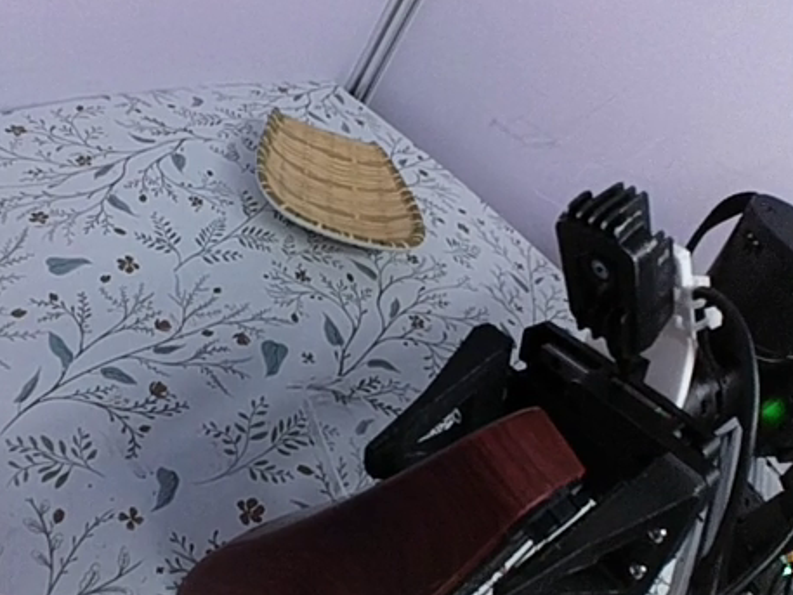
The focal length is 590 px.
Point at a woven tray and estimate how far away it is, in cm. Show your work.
Location: (330, 181)
Endpoints: (259, 158), (421, 215)
Size in pixels = √((421 - 259)² + (215 - 158)²) = 172 px
True size ≈ 16.5 cm
Depth = focal length · true size / size in pixels = 590 · 16.5 / 172 = 56.6 cm
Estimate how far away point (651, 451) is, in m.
0.186
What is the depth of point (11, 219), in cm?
38.3
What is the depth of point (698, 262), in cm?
64.1
